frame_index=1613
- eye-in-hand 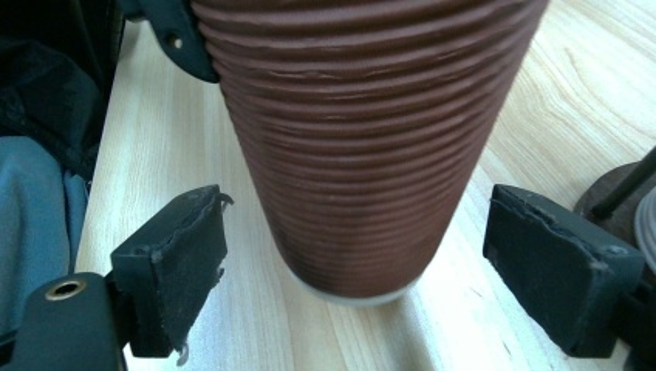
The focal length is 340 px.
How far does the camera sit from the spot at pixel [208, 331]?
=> about 16.4 centimeters
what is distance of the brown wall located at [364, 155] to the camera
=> about 6.9 centimeters
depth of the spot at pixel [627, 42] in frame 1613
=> about 24.3 centimeters
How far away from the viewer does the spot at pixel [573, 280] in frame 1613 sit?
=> about 6.4 centimeters
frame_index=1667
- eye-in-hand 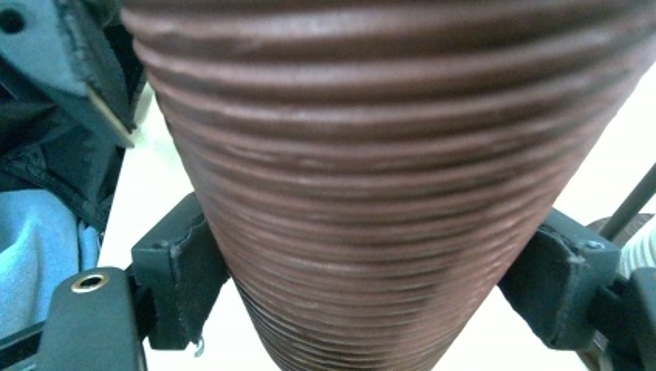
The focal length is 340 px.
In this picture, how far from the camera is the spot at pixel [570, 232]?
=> about 7.0 centimeters
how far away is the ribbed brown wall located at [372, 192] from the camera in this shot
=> about 4.0 centimeters
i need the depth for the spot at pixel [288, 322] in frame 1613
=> about 16.2 centimeters
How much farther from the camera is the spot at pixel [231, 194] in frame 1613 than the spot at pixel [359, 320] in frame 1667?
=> 14.9 centimeters
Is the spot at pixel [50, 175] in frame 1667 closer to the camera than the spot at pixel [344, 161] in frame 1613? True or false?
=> false
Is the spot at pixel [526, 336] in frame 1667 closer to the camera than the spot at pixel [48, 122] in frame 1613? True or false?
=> true
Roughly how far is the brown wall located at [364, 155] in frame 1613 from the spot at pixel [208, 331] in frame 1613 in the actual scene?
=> about 14.0 centimeters
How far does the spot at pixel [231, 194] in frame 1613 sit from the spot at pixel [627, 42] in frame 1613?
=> about 30.0 centimeters
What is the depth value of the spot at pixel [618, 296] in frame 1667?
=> about 6.4 centimeters
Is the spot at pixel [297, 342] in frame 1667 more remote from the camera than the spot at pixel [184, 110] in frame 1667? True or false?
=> true
